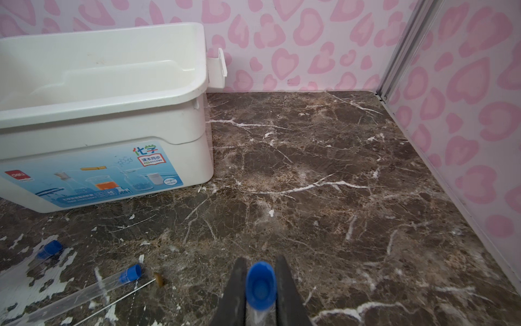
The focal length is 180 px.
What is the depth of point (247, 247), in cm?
25.4
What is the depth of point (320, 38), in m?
0.452
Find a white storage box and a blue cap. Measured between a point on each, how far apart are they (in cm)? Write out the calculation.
White storage box: pixel (105, 134), depth ≈ 19.6 cm
Blue cap: pixel (261, 282), depth ≈ 8.1 cm
Difference in the image plane ≈ 18.4 cm
Depth difference = 19.6 − 8.1 = 11.5 cm
Total distance = √(difference in the image plane² + depth difference²) = √(18.4² + 11.5²) = 21.7 cm
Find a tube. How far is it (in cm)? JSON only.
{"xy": [131, 274], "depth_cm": 22.3}
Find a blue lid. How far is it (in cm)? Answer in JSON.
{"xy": [53, 247], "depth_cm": 24.5}
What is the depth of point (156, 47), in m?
0.325
